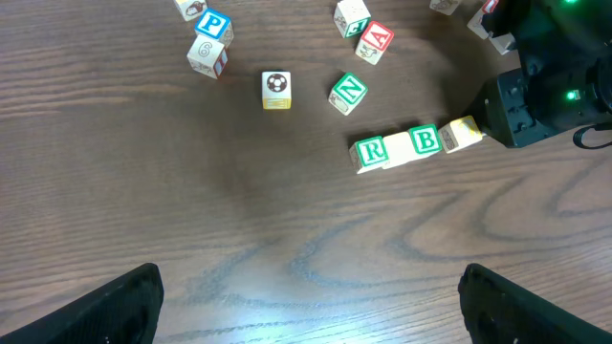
> Am I, at my fingertips, closer than 0.5 m to the ball block at (460, 134)?
Yes
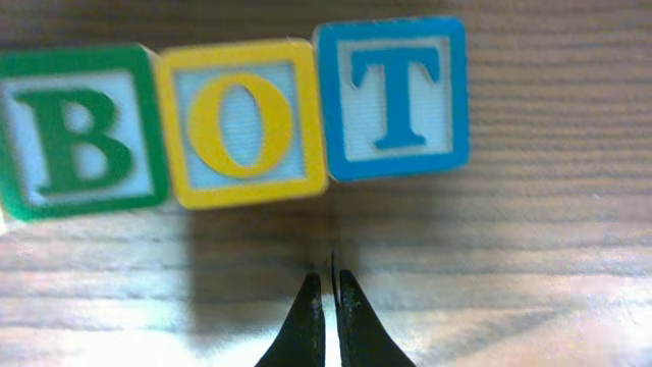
> Am I, at my fingertips, closer than 0.03 m to the block at (392, 61)?
No
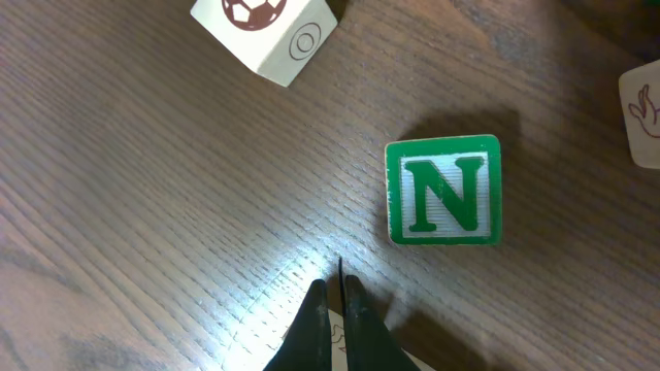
> Am I, at my fingertips, closer than 0.3 m to the block at (640, 80)?
Yes
